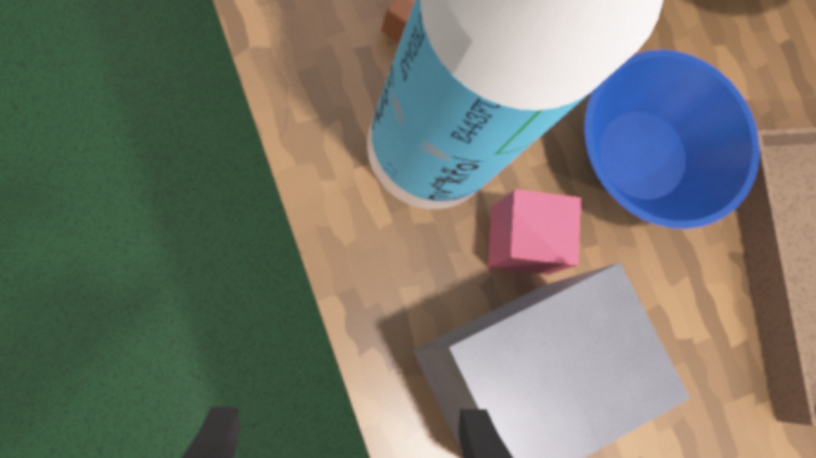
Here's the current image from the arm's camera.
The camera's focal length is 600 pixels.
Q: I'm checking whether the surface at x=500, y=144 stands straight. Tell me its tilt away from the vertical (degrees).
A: 0
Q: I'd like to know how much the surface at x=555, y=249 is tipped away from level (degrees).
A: 0
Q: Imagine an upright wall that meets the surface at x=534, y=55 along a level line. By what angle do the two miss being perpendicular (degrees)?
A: 64
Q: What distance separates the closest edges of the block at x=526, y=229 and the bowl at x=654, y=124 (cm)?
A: 1.3
